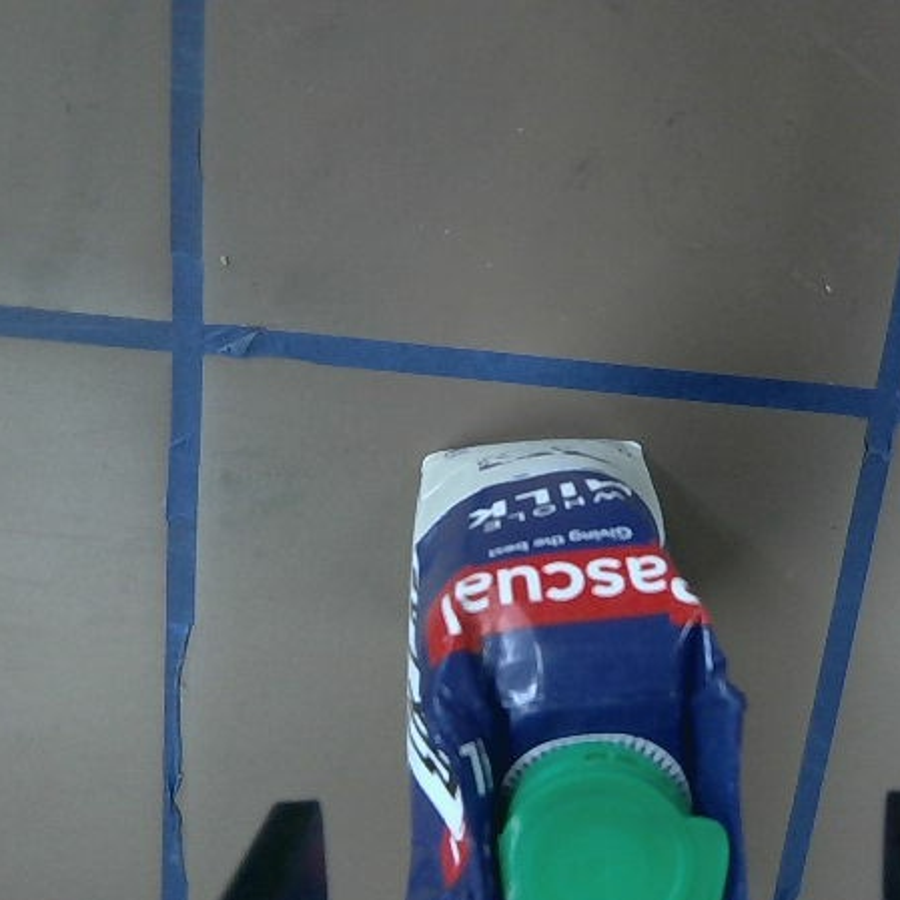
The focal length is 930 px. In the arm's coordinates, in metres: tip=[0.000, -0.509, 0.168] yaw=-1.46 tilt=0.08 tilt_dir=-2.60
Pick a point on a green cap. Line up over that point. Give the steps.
Green cap: pixel (608, 858)
Going straight down, the gripper lands at: (597, 816)
Error right in the image ≈ -0.001 m
Error up in the image ≈ 0.004 m
Image right, in the arm's axes = (cos(yaw), sin(yaw)) = (cos(-1.46), sin(-1.46)) = (0.111, -0.994)
Image up, in the arm's axes = (-sin(yaw), cos(yaw)) = (0.994, 0.111)
Move = error right · image right + error up · image up = -0.001 · (0.111, -0.994) + 0.004 · (0.994, 0.111) = (0.004, 0.001) m
Goal = tip + move = (0.000, -0.509) + (0.004, 0.001) = (0.004, -0.508) m
Distance to move = √(0.004² + 0.001²) = 0.004 m
Lined up to begin with (within 0.02 m)? 0.004 < 0.02, so yes
